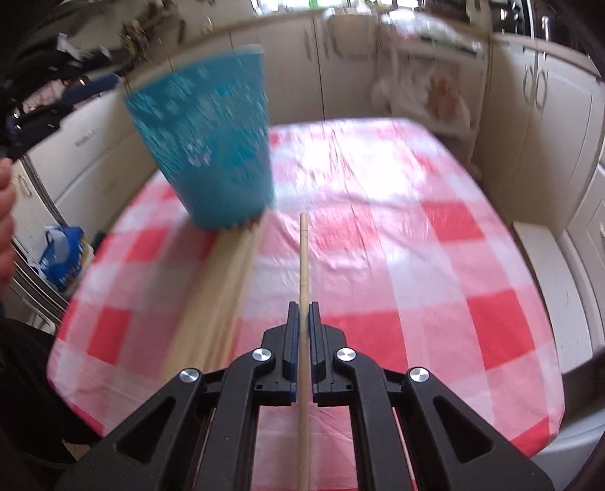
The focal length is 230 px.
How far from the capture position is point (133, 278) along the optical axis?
20.0 cm

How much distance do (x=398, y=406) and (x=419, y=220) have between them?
186mm

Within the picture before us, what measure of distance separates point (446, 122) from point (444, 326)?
0.81m

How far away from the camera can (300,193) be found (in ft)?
0.83

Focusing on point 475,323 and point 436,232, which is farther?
point 436,232

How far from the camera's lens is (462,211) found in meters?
0.21

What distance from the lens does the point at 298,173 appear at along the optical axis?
0.924 feet

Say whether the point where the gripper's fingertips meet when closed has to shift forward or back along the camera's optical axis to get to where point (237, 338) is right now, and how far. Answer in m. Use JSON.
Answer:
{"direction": "forward", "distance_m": 0.023}

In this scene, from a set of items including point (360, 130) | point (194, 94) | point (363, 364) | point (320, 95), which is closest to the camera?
point (363, 364)

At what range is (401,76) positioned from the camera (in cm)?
53.0

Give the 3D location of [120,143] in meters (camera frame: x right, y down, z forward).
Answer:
(-1.060, -0.638, 0.921)

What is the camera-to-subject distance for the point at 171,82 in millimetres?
103

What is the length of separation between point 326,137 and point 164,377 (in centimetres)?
38.1

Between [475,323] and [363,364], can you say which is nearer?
[363,364]

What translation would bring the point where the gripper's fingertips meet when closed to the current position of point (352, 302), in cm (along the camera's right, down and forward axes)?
(3.4, -0.2, 3.3)

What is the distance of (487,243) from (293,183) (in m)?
0.22

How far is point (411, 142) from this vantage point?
0.31m

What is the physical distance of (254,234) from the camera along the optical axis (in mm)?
218

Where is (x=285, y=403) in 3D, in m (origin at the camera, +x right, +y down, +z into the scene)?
(-0.006, 0.049, 0.065)

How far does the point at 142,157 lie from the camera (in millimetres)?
1114

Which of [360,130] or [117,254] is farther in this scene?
[360,130]

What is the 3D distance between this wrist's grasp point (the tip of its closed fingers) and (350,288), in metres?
0.05

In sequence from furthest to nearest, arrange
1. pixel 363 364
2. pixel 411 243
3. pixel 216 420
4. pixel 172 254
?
1. pixel 172 254
2. pixel 411 243
3. pixel 363 364
4. pixel 216 420

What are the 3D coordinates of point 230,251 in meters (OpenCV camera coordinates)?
(-0.067, -0.002, 0.208)

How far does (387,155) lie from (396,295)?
219 mm

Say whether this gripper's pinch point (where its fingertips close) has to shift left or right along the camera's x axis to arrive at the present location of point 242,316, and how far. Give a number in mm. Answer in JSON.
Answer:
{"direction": "left", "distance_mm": 47}

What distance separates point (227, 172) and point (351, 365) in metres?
0.17
